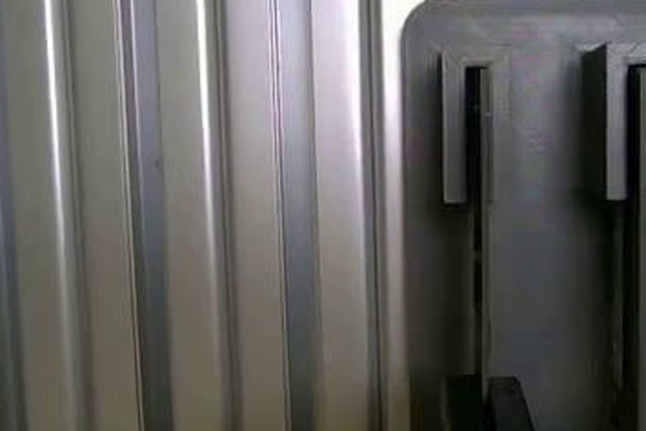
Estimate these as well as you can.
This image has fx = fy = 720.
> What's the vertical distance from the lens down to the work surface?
0.187 m
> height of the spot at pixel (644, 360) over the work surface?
0.015 m
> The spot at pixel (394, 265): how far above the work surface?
0.000 m
